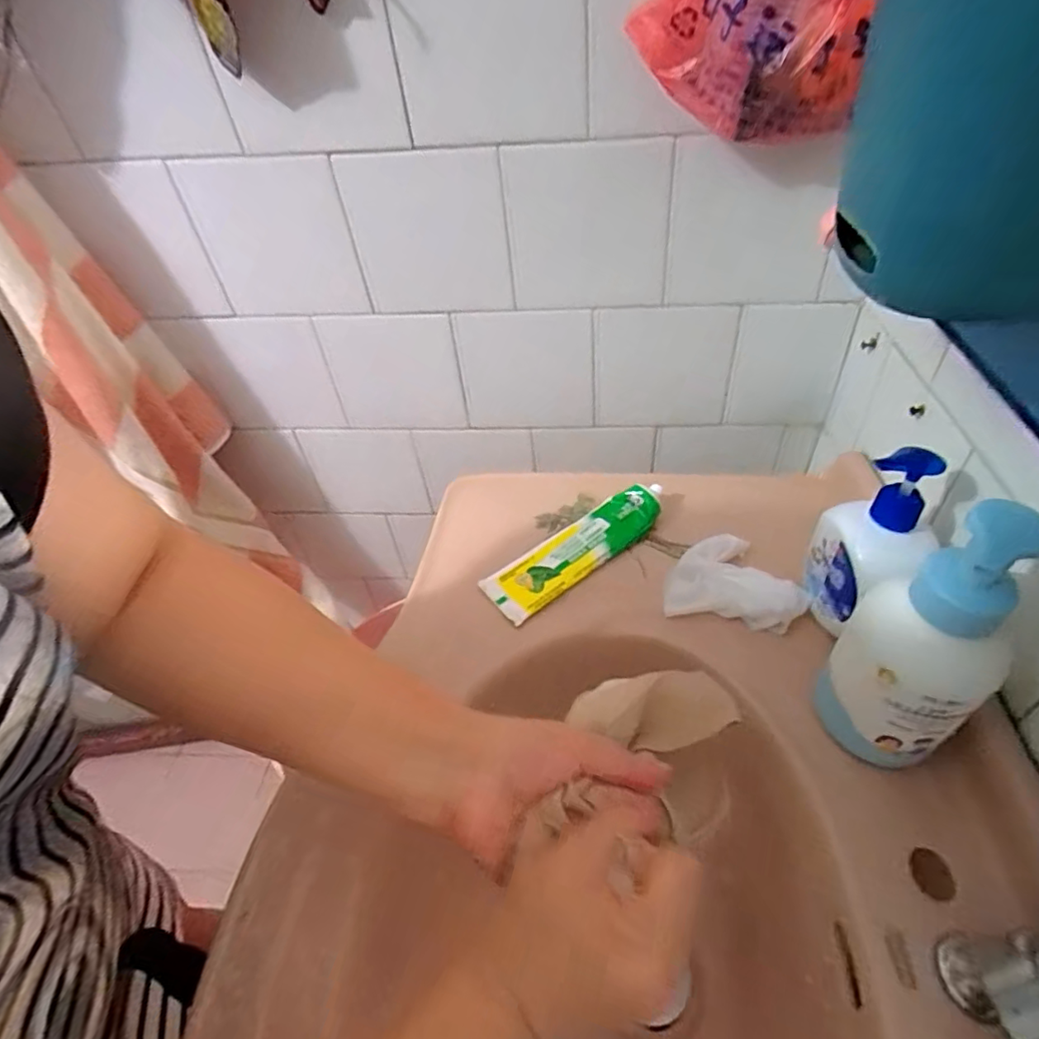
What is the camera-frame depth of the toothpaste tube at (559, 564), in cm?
53.2
